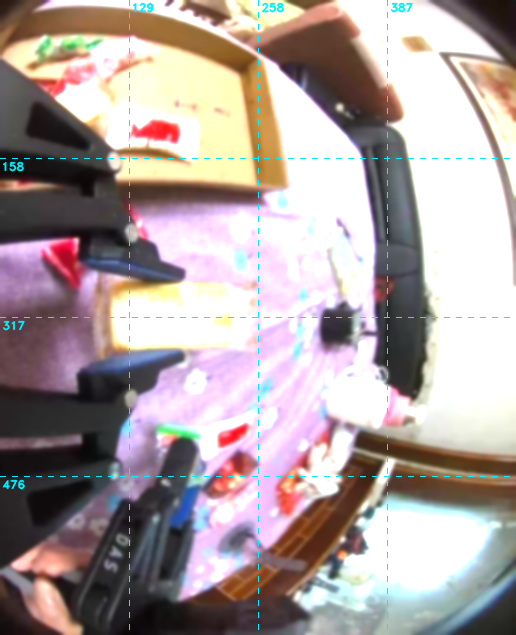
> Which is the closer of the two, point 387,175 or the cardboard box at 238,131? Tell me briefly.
The cardboard box at 238,131, I think.
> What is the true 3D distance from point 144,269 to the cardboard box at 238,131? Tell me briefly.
It's about 8.7 in.
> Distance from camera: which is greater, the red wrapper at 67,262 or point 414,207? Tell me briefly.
Point 414,207 lies farther out.
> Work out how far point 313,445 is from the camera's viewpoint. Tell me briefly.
I'd say 14.9 in.
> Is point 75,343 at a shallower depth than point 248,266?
Yes.
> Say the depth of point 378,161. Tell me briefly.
About 41.4 in from the camera.
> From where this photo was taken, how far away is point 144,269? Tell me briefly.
I'd say 3.5 in.
